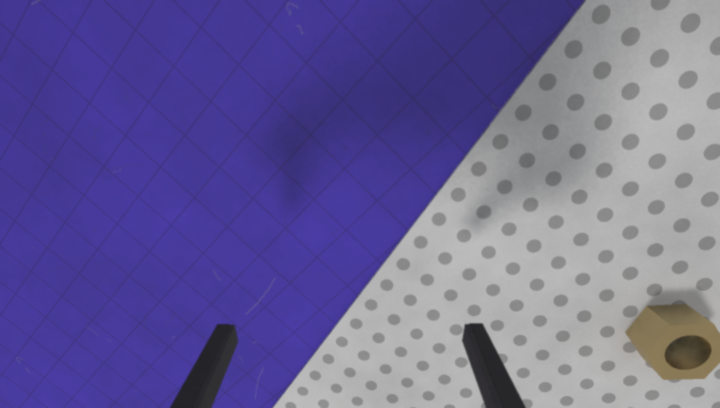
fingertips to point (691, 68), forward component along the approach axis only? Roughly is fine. Along where the gripper points, the separation between its tips and point (691, 68) is 0.05 metres.
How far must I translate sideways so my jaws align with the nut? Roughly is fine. Measured left/right from the fingertips, the nut sits 0.17 metres right.
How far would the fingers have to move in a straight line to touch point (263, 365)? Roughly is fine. From the end effector fingertips to point (263, 365) it is 0.12 metres.
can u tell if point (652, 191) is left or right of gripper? With the gripper as reference, point (652, 191) sits to the right.
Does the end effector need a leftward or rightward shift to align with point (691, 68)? Relative to my fingers, point (691, 68) is on my right.
